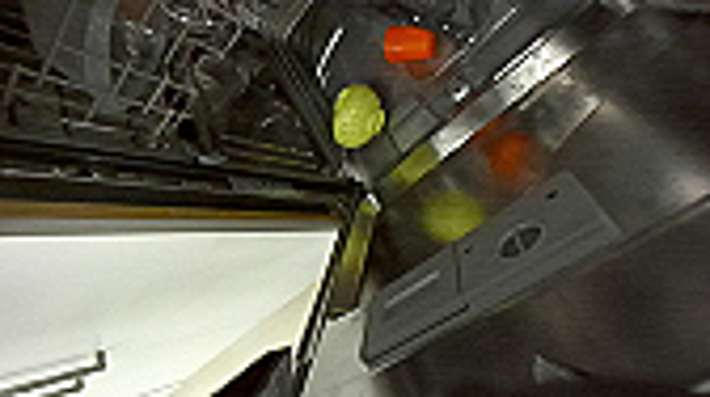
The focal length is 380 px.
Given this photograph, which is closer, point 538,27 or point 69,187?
point 69,187

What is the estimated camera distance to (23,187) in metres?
0.301

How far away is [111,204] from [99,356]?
1.525ft

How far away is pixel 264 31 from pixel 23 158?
53.0 cm

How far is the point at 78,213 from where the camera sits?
384 mm

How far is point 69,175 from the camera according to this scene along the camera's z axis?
333 mm

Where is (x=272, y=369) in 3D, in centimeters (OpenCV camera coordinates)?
(-2.1, 4.5, 9.9)

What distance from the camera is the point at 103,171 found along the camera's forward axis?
352mm

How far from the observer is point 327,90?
826 mm

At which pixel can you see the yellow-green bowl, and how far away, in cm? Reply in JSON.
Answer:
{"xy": [357, 116], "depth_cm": 70.6}

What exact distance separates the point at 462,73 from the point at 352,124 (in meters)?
0.212

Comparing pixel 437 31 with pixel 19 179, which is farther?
pixel 437 31

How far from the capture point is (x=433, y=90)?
2.307 ft

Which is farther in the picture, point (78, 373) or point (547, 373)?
point (78, 373)

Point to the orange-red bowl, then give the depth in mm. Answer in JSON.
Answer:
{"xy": [407, 44], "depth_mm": 696}

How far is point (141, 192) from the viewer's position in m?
0.437

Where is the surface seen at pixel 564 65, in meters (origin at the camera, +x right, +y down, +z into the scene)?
(0.281, -0.179, 0.511)

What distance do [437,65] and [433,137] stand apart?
151mm

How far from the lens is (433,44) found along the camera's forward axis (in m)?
0.707
